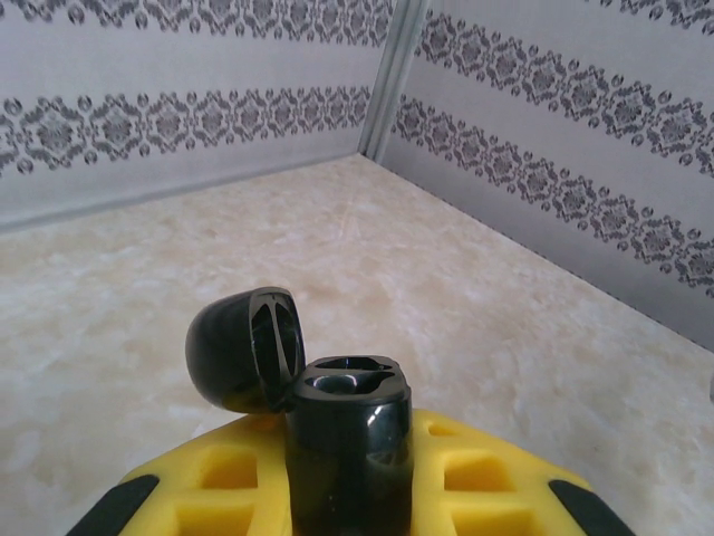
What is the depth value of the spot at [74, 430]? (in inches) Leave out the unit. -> 10.6
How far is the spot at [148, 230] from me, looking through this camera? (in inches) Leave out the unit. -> 17.7
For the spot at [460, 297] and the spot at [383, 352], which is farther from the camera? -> spot at [460, 297]
